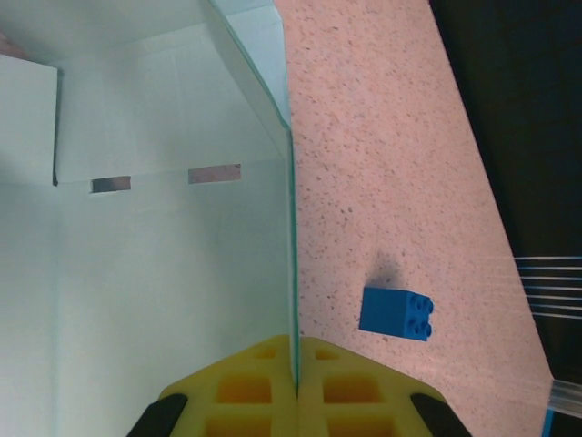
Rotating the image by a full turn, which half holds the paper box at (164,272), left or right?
left
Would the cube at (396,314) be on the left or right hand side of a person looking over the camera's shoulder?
right
